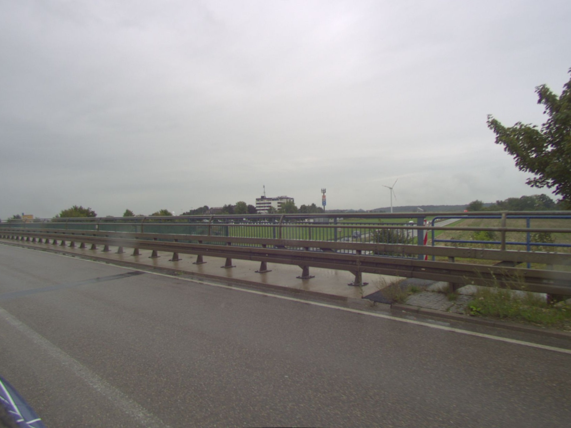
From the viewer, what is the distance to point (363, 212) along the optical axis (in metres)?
7.10

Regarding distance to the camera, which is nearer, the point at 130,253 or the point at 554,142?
the point at 554,142

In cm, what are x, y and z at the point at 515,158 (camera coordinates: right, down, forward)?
(746, -174, 1148)

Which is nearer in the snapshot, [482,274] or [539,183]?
[482,274]

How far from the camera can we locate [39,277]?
9.22m

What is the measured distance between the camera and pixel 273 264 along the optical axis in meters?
9.44

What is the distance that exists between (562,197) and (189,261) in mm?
11702

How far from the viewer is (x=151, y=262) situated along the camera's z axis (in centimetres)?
1095

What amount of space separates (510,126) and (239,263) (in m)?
10.3

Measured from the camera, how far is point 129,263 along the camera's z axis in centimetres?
1144

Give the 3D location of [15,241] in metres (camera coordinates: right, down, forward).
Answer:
(-18.60, 1.83, 24.57)

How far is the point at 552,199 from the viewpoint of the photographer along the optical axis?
471 inches

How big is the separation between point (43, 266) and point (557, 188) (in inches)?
660

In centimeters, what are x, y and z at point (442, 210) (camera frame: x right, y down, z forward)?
(268, -5, 606)

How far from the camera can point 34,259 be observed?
13.5 metres

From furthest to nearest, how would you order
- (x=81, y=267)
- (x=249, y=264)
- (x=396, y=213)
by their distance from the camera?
(x=81, y=267)
(x=249, y=264)
(x=396, y=213)

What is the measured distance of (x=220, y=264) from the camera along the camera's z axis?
990cm

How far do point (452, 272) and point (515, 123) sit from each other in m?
9.66

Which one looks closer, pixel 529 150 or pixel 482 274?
pixel 482 274

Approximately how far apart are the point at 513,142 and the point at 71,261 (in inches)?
598

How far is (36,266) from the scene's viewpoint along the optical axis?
11.5m

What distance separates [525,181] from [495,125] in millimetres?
2175

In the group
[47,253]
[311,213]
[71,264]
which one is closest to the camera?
[311,213]
